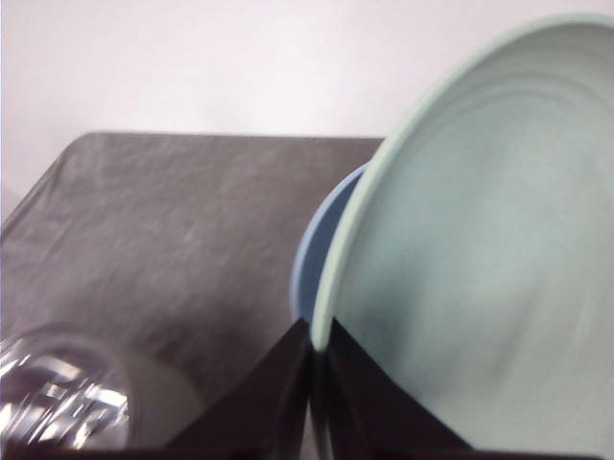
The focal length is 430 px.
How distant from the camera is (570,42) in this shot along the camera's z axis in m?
0.136

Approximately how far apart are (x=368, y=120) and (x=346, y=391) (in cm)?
54.0

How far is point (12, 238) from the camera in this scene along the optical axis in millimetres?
760

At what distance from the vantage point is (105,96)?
77.3cm

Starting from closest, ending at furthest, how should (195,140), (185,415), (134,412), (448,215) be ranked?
1. (448,215)
2. (134,412)
3. (185,415)
4. (195,140)

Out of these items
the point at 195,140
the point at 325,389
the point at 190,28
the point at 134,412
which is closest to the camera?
the point at 325,389

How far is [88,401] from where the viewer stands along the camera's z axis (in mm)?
430

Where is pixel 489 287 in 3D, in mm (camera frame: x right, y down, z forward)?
(64, 21, 160)

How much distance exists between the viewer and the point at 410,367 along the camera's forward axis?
0.151 metres

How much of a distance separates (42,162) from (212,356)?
902mm

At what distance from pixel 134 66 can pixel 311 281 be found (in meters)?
0.535

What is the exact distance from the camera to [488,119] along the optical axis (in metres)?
0.142

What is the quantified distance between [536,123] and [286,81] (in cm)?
47.5

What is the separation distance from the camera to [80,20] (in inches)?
24.55

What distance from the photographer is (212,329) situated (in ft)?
1.675

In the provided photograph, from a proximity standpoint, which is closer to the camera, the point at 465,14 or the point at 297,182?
the point at 465,14

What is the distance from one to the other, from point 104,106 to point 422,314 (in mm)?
820

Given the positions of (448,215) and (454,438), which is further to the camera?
(448,215)

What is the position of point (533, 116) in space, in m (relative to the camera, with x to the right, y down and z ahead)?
(0.075, -0.038, 0.149)

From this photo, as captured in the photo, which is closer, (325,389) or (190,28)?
(325,389)

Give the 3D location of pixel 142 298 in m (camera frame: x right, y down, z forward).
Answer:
(-0.228, 0.092, 0.575)

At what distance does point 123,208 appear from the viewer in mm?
706

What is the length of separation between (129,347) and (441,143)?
0.510m
